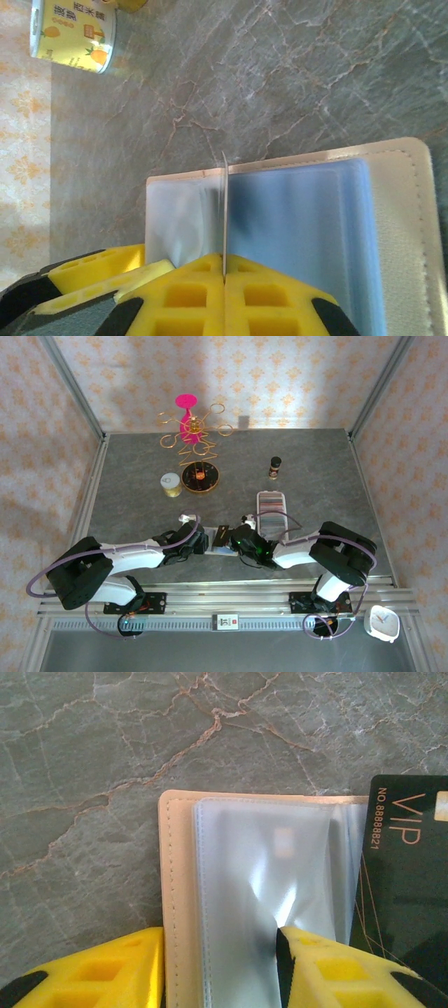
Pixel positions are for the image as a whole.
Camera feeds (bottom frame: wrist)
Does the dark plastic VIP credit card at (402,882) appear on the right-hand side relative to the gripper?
yep
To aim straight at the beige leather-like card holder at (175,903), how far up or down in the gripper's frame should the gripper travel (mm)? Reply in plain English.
15 mm up in the wrist view.
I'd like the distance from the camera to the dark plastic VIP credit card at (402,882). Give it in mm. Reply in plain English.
Roughly 100 mm.
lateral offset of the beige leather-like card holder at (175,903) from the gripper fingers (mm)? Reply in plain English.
From here, 16 mm left.
